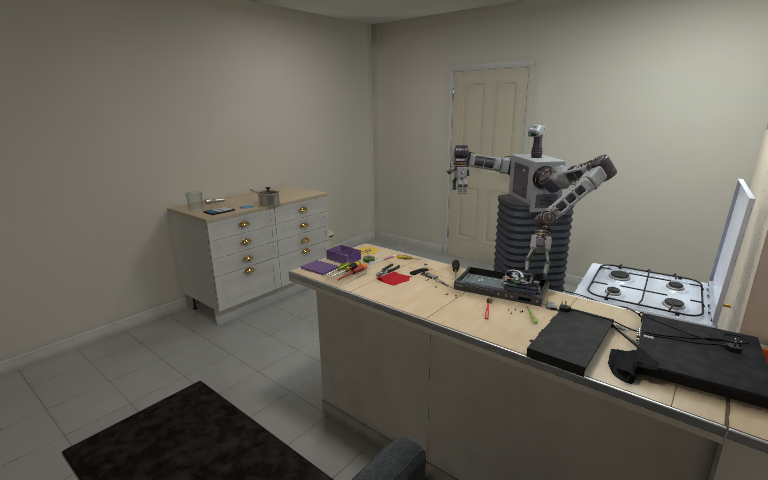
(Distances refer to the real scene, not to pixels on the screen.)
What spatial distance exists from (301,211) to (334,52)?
1.906 metres

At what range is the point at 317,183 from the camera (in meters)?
4.681

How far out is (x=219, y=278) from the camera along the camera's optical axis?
10.766ft

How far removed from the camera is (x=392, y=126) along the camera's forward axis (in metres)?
5.026

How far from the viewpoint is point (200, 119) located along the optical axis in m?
3.545

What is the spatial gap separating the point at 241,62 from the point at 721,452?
13.054 feet

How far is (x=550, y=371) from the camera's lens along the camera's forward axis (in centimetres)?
134.4

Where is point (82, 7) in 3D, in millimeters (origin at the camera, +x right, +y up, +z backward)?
(-1980, 1527, -2800)

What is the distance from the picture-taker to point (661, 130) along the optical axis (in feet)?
11.087

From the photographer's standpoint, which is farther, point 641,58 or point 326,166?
point 326,166

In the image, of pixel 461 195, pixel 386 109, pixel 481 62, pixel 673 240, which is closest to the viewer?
pixel 673 240

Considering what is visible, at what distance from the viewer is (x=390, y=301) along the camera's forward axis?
1.784 m

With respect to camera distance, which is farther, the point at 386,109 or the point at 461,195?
the point at 386,109

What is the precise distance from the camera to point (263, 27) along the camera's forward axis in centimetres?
383.3

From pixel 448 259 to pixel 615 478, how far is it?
11.315 ft

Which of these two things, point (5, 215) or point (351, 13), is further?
point (351, 13)

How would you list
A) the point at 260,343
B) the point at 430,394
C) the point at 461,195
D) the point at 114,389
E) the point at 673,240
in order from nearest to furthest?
the point at 430,394 < the point at 114,389 < the point at 260,343 < the point at 673,240 < the point at 461,195

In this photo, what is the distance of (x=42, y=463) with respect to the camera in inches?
83.58

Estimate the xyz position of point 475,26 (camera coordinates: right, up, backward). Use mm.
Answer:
(883, 2061, -4116)

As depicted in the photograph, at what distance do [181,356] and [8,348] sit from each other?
1.081 meters

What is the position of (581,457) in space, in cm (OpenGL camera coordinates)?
(69.0, -76.0, -148.9)

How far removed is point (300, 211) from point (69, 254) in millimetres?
1700

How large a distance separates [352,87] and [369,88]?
293 mm
